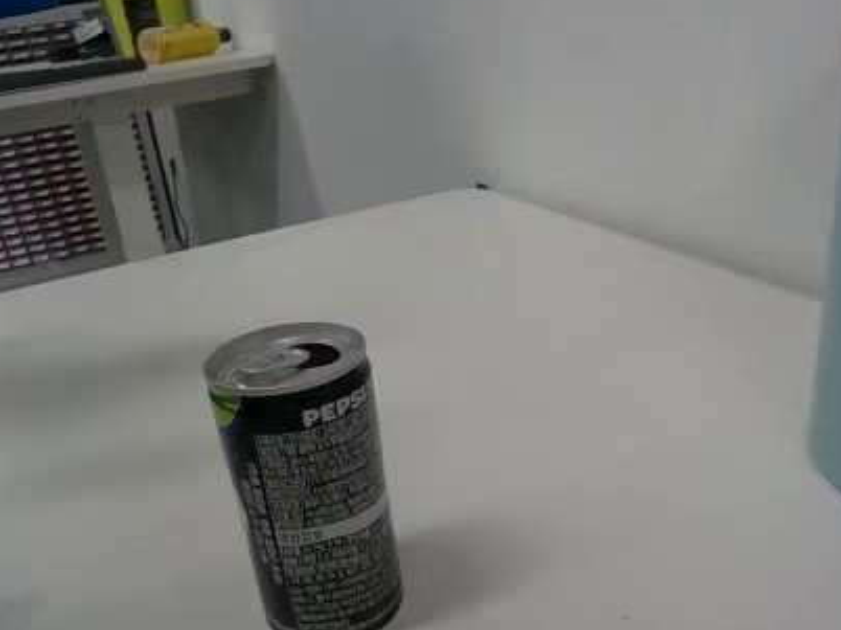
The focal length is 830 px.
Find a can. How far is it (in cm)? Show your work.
Position in the image: (306, 482)
Edges: (239, 504), (383, 468)
Size in the image = sqrt((383 - 239)**2 + (504 - 468)**2) = 148 px
True size ~ 4.9 cm
Distance from the camera = focal length * true size / size in the image = 830 * 4.9 / 148 = 27.5 cm
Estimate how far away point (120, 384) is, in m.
0.530
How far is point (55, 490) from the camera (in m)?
0.415
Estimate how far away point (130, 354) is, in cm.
57.5
